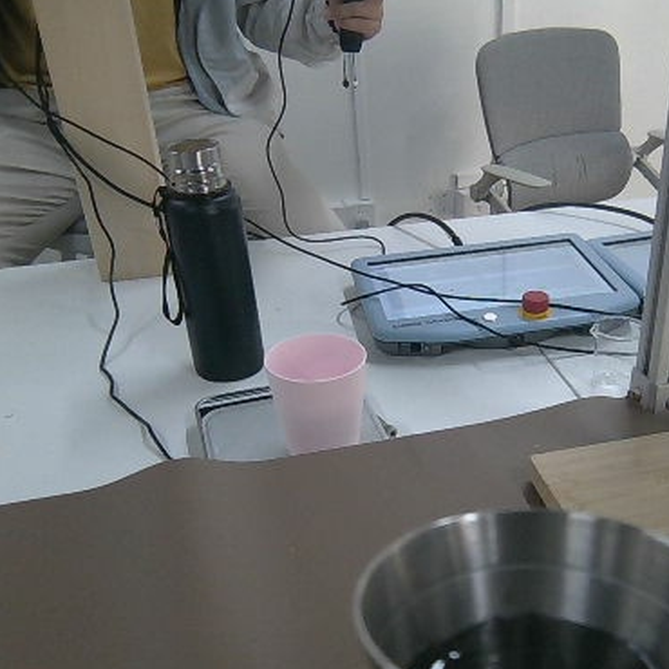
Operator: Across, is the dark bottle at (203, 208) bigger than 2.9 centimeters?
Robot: yep
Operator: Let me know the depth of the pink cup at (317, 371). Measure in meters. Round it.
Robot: 0.64 meters
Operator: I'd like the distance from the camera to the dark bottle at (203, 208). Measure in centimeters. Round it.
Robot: 76 centimeters
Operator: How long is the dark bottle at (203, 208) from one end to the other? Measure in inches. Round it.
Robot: 9 inches
